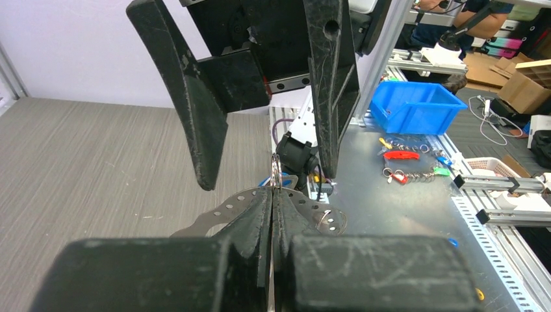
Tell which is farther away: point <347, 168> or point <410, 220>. point <347, 168>
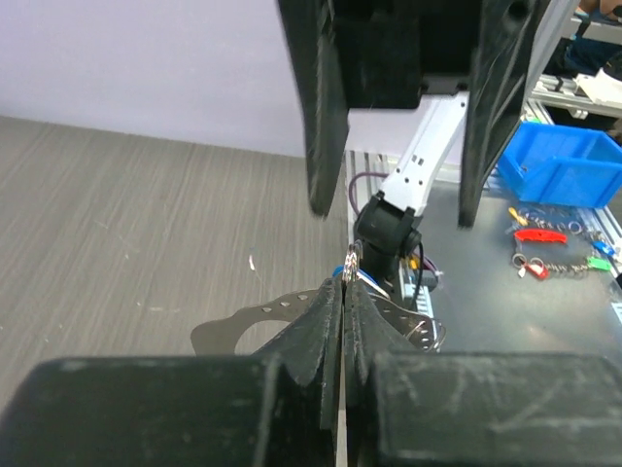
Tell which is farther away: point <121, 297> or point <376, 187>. point <376, 187>
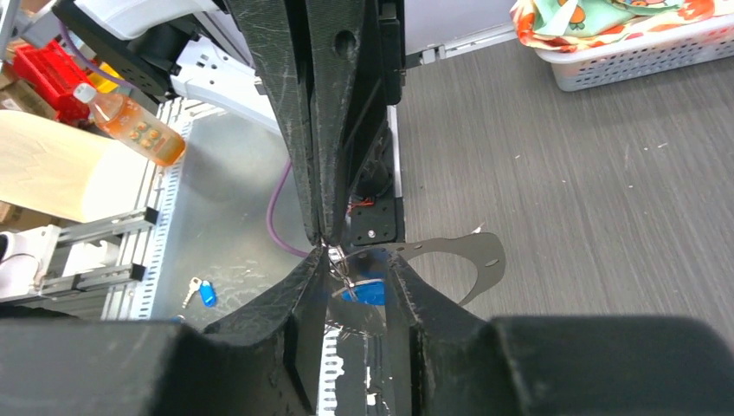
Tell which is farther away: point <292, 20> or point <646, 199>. point <646, 199>
